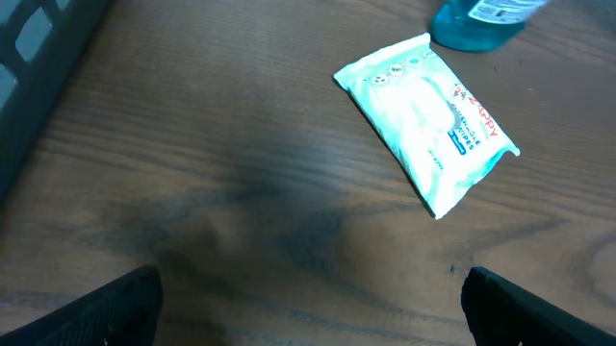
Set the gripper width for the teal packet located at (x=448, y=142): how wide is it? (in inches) 2.5
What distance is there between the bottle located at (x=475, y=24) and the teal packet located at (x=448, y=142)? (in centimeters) 13.6
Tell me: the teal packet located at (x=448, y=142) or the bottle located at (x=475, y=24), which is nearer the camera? teal packet
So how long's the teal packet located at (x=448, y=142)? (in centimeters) 12.2
